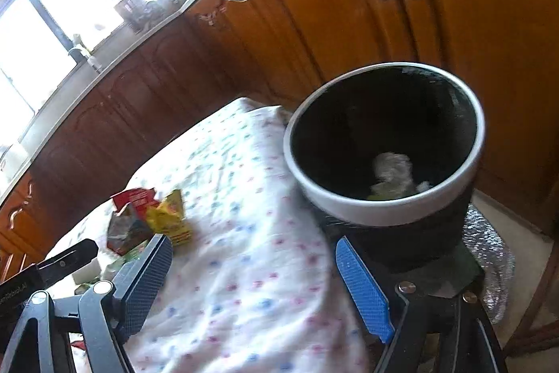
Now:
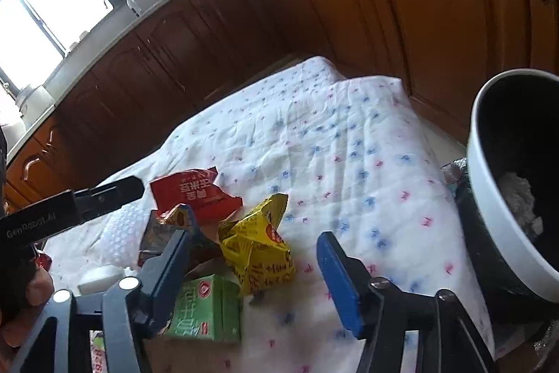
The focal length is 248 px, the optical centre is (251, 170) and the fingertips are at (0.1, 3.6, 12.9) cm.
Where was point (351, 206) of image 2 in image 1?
[224, 192]
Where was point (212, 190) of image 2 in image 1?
[149, 198]
